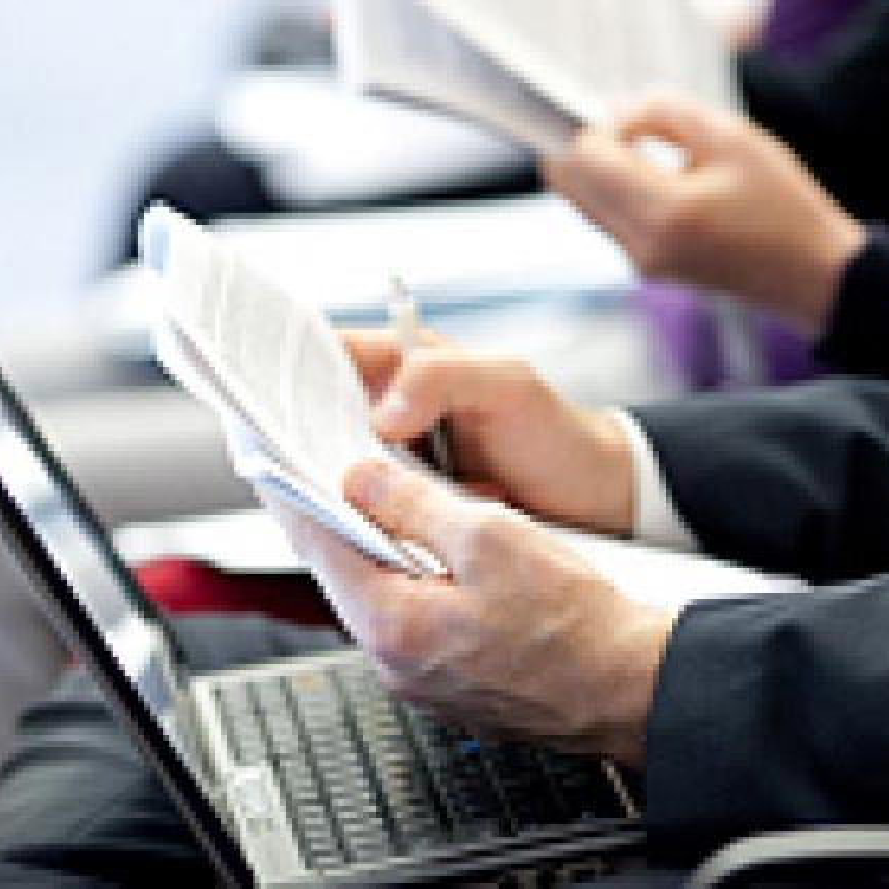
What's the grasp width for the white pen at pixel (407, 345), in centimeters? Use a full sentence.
The white pen at pixel (407, 345) is approximately 1.1 cm in width.
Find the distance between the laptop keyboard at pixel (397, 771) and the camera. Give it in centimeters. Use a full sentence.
The laptop keyboard at pixel (397, 771) has a depth from the camera of 174.8 cm.
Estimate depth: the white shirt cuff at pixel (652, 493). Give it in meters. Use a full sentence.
From where the picture was taken, the white shirt cuff at pixel (652, 493) is about 1.959 m away.
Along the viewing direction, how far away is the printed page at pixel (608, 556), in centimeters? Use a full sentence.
The printed page at pixel (608, 556) has a depth from the camera of 189.0 cm.
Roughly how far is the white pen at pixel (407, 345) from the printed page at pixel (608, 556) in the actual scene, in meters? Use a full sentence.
The real-world distance between the white pen at pixel (407, 345) and the printed page at pixel (608, 556) is approximately 0.155 m.
